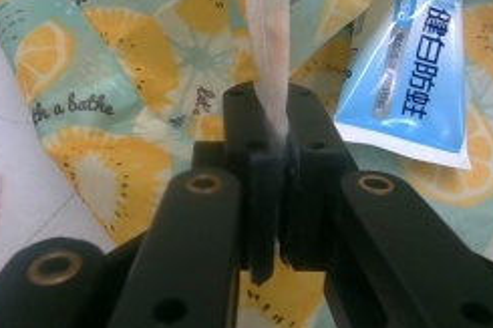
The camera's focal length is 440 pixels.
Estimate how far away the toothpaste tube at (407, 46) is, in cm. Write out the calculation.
Real span ≈ 4.2 cm
Edges: (352, 49), (461, 45)
Span in pixels = √((461 - 352)² + (49 - 45)²) = 109 px
Depth = focal length × real span / span in pixels = 440 × 4.2 / 109 = 17.0 cm
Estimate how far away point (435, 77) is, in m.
0.167
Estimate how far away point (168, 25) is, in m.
0.175
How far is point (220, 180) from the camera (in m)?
0.083
